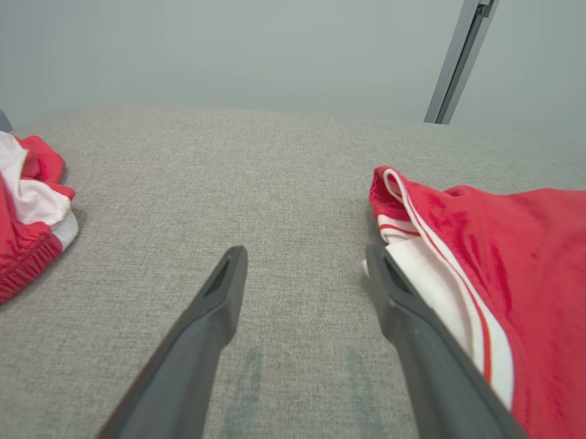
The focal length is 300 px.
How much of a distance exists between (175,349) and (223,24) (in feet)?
2.096

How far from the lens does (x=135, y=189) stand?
0.763ft

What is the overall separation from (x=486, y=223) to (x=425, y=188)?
0.044 m

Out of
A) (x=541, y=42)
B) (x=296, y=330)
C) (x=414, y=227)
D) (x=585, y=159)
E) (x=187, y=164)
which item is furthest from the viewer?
(x=541, y=42)

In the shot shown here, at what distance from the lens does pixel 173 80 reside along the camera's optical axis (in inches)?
24.75

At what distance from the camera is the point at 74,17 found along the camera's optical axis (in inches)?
22.17

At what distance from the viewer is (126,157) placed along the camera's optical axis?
0.272m

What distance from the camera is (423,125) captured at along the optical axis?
0.380 metres

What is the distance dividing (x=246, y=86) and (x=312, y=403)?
62.8 cm

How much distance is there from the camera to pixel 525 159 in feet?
1.008

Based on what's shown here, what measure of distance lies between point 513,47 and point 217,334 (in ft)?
2.564

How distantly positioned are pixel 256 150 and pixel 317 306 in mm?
177

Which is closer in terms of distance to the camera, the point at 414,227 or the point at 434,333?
the point at 434,333

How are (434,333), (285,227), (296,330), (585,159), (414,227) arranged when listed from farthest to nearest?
(585,159) → (285,227) → (414,227) → (296,330) → (434,333)

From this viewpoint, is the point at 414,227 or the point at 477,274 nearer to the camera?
the point at 477,274

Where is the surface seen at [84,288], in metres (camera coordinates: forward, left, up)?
(0.166, 0.113, -0.038)

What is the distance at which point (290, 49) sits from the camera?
588 millimetres

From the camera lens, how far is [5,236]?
154 millimetres

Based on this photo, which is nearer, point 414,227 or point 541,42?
point 414,227

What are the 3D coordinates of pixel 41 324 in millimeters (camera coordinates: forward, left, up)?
(151, 126, -52)

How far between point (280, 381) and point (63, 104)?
2.584 ft

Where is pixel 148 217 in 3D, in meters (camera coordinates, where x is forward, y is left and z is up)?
(0.208, 0.097, 0.001)

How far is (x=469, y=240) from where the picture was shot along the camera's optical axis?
165 mm
